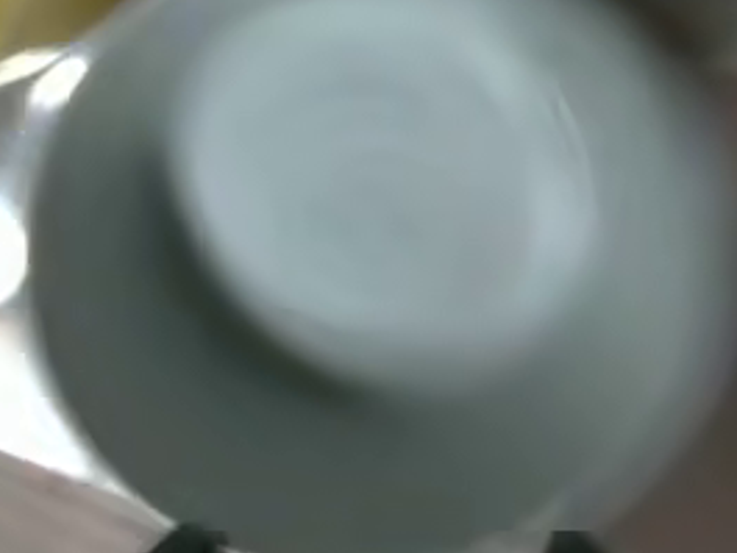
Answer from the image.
(1) Give the depth of the point at (190,370) relative to the camera. (Unit: cm)
Solution: 21.9 centimetres
(2) How far back from the lens is the point at (293,357) in cm?
Solution: 22.3 centimetres
(3) What's the camera depth reading for the point at (688,526) in cm?
Solution: 24.0 centimetres
(4) Find the depth of the point at (57,143). (Unit: cm)
Solution: 20.7 centimetres
(5) what is distance of the point at (451,129) to the camera
(Unit: cm)
Solution: 20.5 centimetres
(6) From the camera, how far is the point at (326,29) in cm?
Solution: 19.8 centimetres
(7) Judging from the image, how far is the point at (207,162) from the point at (293,357) in cm?
Solution: 5.2 centimetres
(8) Distance of the point at (207,162) from the lens in cm?
Solution: 20.8 centimetres
